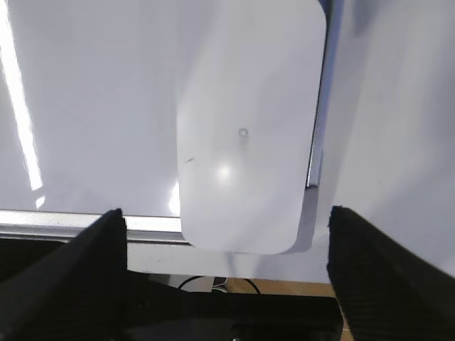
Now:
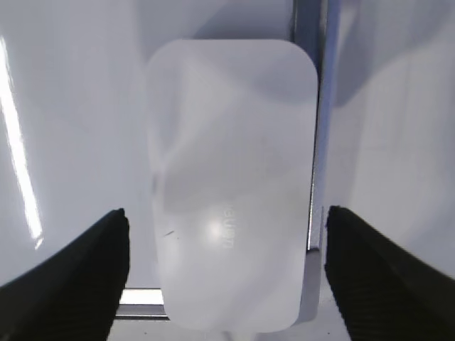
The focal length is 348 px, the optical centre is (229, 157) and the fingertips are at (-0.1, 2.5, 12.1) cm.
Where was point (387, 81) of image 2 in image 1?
[387, 33]
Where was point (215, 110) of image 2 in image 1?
[233, 49]
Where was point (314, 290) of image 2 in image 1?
[310, 223]
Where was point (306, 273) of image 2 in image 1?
[304, 205]
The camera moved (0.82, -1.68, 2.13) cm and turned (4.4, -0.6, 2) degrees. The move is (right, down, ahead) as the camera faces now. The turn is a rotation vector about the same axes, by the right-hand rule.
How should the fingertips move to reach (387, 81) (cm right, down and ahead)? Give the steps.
Match in image 1: (387, 33)
Lens distortion: small
Without the rotation = (387, 33) rotated by (-4.4, 0.6, -2) degrees = (384, 57)
Parallax in y = 57 - 81 = -24 px
Pixels from centre = 57 - 157 = -100 px
Depth = (focal length · move down - pixels from centre · move ahead) / parallax = (348 · (-1.68) - (-100) · 2.13) / (-24) = (-584.64 - (-213)) / (-24) = -371.64 / (-24) = 15.5 cm
Right of the camera = (x - centre x) · depth / focal length = (387 - 229) · 15.5 / 348 = 7.0 cm
Down from the camera = (y - centre y) · depth / focal length = (81 - 157) · 15.5 / 348 = -3.4 cm
Offset = (right, down, depth) - fingertips = (7.0, -3.4, 15.5) - (-0.1, 2.5, 12.1) = (7.1, -5.9, 3.4) cm
If I closed now, would that point be between the fingertips? no
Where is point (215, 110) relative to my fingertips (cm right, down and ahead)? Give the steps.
Match in image 1: (233, 49)
Lens distortion: small
Without the rotation = (233, 49) rotated by (-4.4, 0.6, -2) degrees = (233, 78)
Parallax in y = 78 - 110 = -32 px
Pixels from centre = 78 - 157 = -79 px
Depth = (focal length · move down - pixels from centre · move ahead) / parallax = (348 · (-1.68) - (-79) · 2.13) / (-32) = (-584.64 - (-168.27)) / (-32) = -416.37 / (-32) = 13.0 cm
Right of the camera = (x - centre x) · depth / focal length = (215 - 229) · 13.0 / 348 = -0.5 cm
Down from the camera = (y - centre y) · depth / focal length = (110 - 157) · 13.0 / 348 = -1.8 cm
Offset = (right, down, depth) - fingertips = (-0.5, -1.8, 13.0) - (-0.1, 2.5, 12.1) = (-0.4, -4.3, 0.9) cm
If I closed now, would that point be between the fingertips? no
